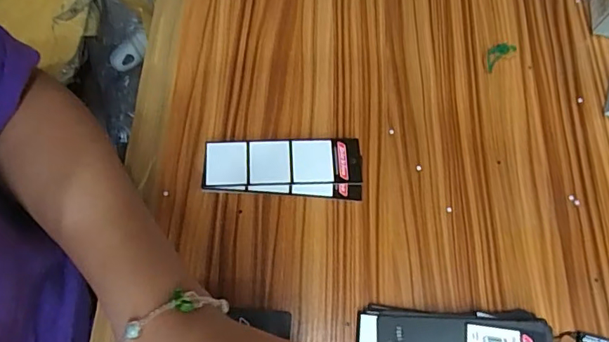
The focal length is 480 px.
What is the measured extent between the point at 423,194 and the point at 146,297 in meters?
0.23

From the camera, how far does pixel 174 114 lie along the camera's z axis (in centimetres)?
39.2

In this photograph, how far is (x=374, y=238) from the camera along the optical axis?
1.195 ft

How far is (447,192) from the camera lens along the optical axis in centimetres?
38.4

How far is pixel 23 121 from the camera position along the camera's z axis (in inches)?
10.88

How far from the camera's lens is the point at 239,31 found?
0.43m

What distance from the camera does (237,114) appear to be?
396 millimetres

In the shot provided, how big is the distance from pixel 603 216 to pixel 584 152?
5.4 centimetres

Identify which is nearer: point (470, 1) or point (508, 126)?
point (508, 126)

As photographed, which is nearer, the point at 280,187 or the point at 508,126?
the point at 280,187

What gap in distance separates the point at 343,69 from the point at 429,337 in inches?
8.95

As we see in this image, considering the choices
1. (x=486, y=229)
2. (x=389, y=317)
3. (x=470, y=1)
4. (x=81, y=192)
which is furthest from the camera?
(x=470, y=1)

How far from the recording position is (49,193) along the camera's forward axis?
0.883ft

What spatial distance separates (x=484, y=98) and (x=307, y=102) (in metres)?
0.15

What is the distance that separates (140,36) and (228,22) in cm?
13.5

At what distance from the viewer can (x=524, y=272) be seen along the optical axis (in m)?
0.37

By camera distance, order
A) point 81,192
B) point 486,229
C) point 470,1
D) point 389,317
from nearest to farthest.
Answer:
1. point 81,192
2. point 389,317
3. point 486,229
4. point 470,1

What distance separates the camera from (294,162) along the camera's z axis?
1.206 ft

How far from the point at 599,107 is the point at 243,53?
0.31 m

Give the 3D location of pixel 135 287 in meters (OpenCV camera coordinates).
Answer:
(-0.080, 0.055, 0.227)

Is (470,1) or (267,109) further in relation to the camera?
(470,1)

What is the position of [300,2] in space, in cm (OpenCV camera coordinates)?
(-0.4, -15.5, 44.2)

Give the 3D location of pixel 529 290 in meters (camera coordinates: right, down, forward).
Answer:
(0.164, 0.087, 0.362)
